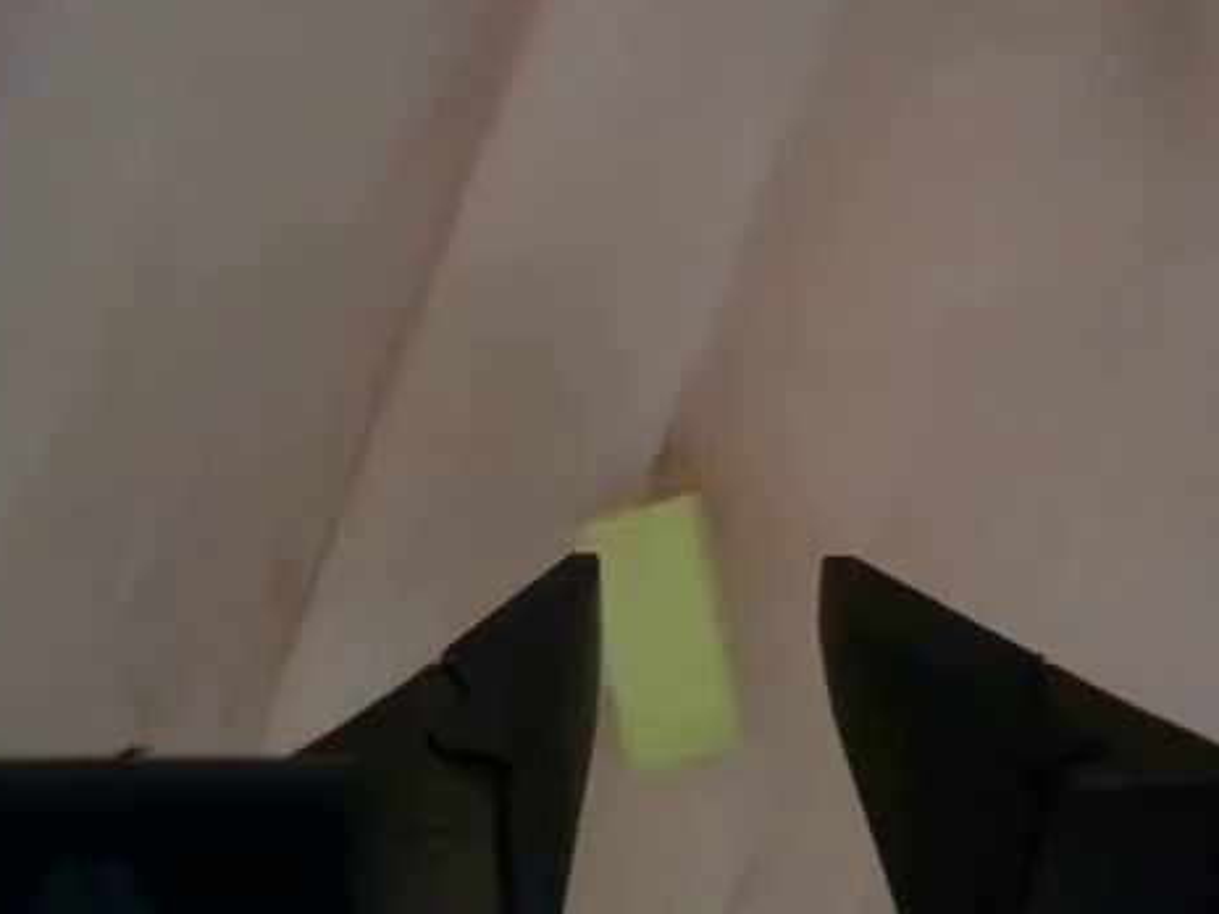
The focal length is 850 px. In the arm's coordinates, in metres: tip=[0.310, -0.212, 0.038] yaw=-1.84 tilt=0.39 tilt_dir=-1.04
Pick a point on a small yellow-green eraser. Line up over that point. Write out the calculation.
Small yellow-green eraser: pixel (663, 631)
Spot straight below the gripper: (636, 543)
Gap right in the image ≈ 0.005 m
Gap up in the image ≈ -0.016 m
Image right, in the arm's axes = (cos(yaw), sin(yaw)) = (cos(-1.84), sin(-1.84)) = (-0.266, -0.964)
Image up, in the arm's axes = (-sin(yaw), cos(yaw)) = (0.964, -0.266)
Move = gap right · image right + gap up · image up = 0.005 · (-0.266, -0.964) + (-0.016) · (0.964, -0.266) = (-0.017, -0.001) m
Goal = tip + move = (0.310, -0.212) + (-0.017, -0.001) = (0.293, -0.213) m
Distance to move = √((-0.017)² + (-0.001)²) = 0.017 m
Lined up already (within 0.02 m)? 0.017 < 0.02, so yes
